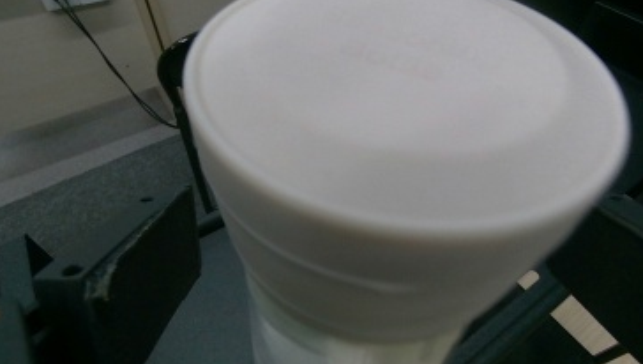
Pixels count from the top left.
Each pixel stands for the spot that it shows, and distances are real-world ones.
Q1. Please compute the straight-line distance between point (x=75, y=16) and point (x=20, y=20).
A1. The distance is about 133 millimetres.

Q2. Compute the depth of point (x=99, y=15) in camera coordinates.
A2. About 1166 millimetres.

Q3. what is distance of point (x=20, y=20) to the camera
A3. Around 1090 millimetres.

